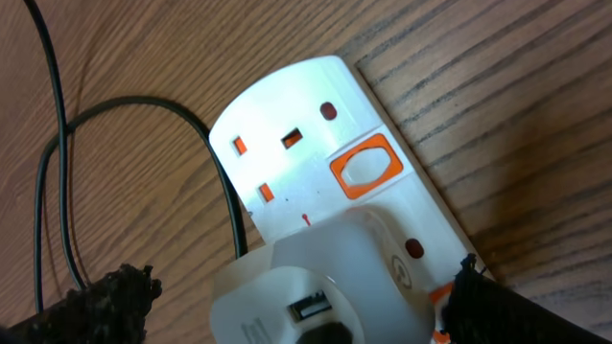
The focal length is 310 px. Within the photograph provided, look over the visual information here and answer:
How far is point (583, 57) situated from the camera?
9.6 centimetres

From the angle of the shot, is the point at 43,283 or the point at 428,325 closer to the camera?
the point at 428,325

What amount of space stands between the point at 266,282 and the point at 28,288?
0.321 meters

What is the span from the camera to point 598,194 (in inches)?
3.90

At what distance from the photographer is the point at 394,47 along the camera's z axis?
0.394 ft

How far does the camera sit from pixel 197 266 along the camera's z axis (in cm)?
18.2

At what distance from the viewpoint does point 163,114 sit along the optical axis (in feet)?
0.585

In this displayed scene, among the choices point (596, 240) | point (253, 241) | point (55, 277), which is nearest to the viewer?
point (596, 240)

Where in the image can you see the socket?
(306,192)

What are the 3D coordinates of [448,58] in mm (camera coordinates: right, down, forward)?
(52, -41, 113)

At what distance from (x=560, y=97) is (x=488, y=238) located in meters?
0.053

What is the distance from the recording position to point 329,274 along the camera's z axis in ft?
0.257

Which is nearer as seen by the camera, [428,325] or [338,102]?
[428,325]

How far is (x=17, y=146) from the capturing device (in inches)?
10.11

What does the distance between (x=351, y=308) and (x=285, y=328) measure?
2.2 cm

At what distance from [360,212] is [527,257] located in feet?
0.218

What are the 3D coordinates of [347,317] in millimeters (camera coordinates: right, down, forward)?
(10, 36, 76)

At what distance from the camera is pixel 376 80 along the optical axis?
125 mm
